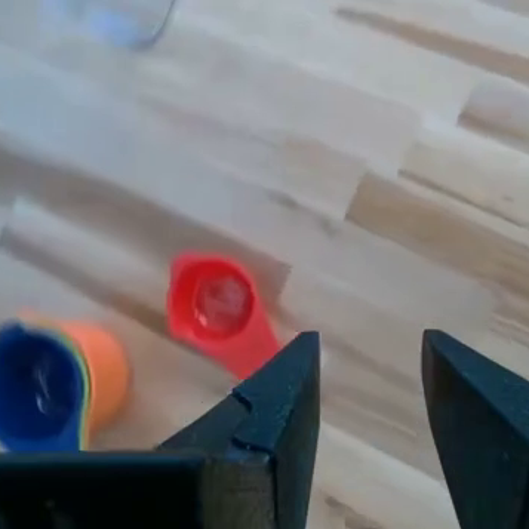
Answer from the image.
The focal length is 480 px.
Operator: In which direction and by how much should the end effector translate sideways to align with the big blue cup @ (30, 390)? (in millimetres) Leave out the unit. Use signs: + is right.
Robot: -224
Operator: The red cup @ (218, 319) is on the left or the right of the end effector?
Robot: left
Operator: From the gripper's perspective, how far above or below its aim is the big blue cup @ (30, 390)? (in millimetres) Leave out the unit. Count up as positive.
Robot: -141
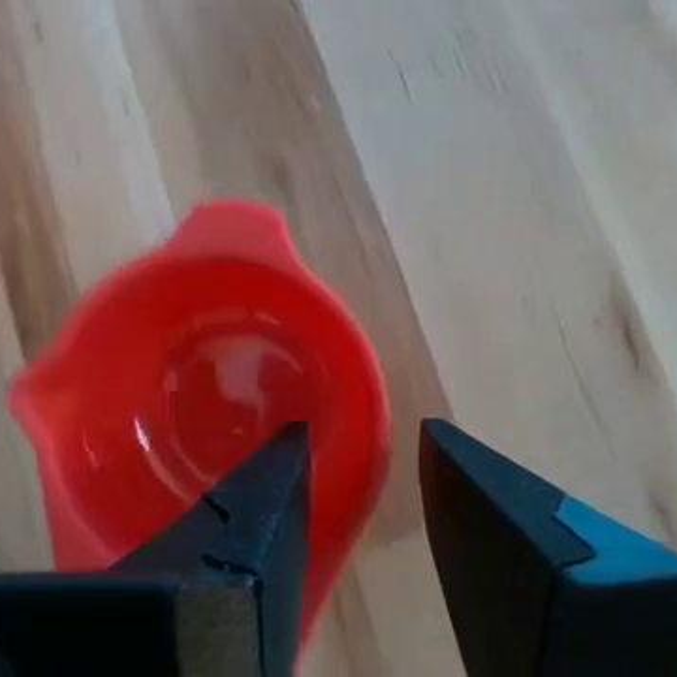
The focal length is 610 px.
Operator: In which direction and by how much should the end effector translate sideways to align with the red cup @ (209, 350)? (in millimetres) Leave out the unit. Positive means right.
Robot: -32
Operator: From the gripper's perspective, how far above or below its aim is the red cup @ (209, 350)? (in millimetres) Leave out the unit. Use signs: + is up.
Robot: 11
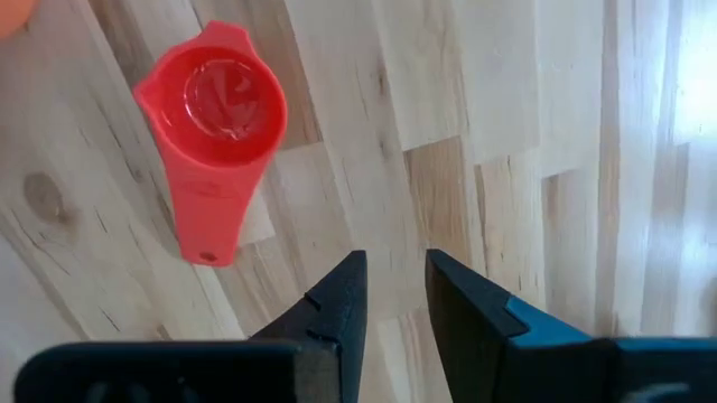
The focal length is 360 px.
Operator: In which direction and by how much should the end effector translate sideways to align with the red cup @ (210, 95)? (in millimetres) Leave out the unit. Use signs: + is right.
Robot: -91
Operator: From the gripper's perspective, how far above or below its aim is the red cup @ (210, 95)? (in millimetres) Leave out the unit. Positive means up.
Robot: 43
